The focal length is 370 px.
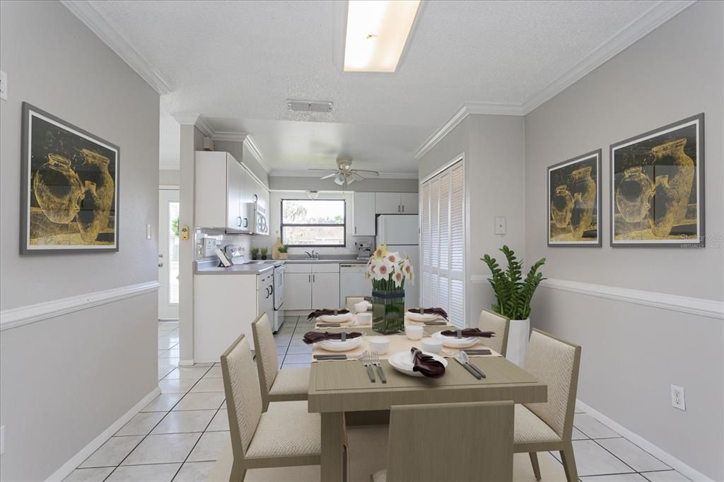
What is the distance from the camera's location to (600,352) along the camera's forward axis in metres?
2.48

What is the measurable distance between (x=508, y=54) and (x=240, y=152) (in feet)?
10.4

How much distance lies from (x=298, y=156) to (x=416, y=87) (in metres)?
2.94

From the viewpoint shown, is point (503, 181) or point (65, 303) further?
point (503, 181)

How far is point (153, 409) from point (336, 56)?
282 cm

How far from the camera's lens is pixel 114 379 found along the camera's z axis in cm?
232

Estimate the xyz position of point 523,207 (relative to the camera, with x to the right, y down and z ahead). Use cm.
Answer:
(150, -31, 341)

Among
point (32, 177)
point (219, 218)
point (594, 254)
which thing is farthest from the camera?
point (219, 218)

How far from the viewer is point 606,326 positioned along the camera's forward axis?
2426mm

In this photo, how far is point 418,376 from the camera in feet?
4.33

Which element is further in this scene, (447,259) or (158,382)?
(447,259)

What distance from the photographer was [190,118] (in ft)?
11.9

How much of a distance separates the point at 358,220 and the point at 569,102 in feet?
14.4

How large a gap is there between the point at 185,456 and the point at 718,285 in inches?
113

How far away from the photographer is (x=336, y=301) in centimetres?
630

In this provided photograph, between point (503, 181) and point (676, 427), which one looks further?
point (503, 181)

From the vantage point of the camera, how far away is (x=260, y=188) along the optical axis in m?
5.76

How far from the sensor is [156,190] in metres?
2.93

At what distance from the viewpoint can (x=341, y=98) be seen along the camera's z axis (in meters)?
3.18

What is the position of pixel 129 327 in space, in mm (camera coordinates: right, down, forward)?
(-1586, 591, 2510)

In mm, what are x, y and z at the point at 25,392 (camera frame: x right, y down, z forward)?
(-1508, 680, 1648)

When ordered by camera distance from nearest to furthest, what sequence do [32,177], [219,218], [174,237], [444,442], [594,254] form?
[444,442], [32,177], [594,254], [219,218], [174,237]

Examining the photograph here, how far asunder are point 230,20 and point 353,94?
47.5 inches
